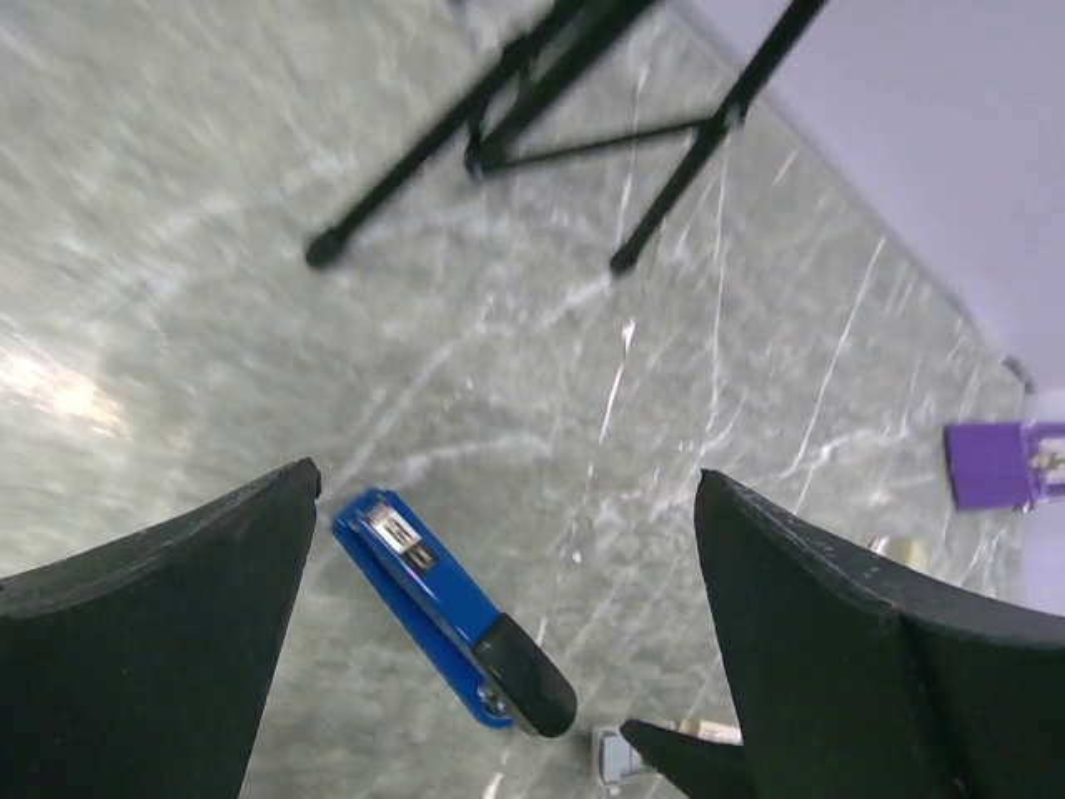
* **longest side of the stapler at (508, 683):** 15 centimetres
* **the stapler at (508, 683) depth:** 30 centimetres
